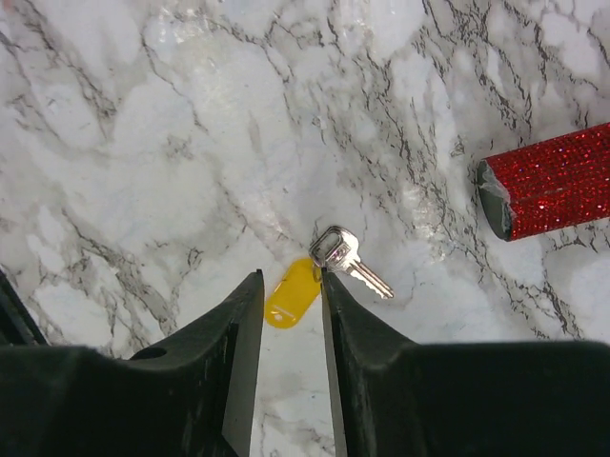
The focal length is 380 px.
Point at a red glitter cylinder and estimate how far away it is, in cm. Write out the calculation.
Location: (547, 186)
Endpoints: (540, 142), (562, 226)
Apparent size = √((562 − 540)² + (226 − 142)²) = 87 px
Actual size ≈ 3.6 cm
Distance from the camera = focal length × actual size / apparent size = 380 × 3.6 / 87 = 15.7 cm
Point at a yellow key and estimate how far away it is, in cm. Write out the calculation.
Location: (297, 289)
Endpoints: (279, 284), (310, 305)
Apparent size = √((310 − 279)² + (305 − 284)²) = 37 px
Actual size ≈ 2.1 cm
Distance from the camera = focal length × actual size / apparent size = 380 × 2.1 / 37 = 21.6 cm
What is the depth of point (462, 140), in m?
0.179
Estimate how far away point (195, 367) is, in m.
0.062
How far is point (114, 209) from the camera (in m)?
0.209
